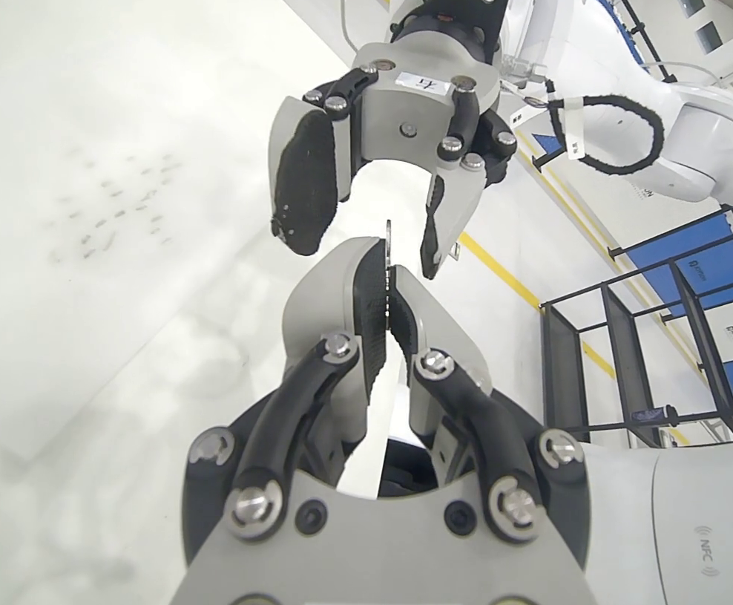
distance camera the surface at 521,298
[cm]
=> 220 cm
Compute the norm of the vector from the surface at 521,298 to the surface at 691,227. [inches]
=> 87 in
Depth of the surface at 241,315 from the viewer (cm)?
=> 30 cm
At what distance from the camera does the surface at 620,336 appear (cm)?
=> 173 cm
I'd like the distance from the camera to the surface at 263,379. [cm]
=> 30 cm
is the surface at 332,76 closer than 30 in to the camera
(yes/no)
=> Yes
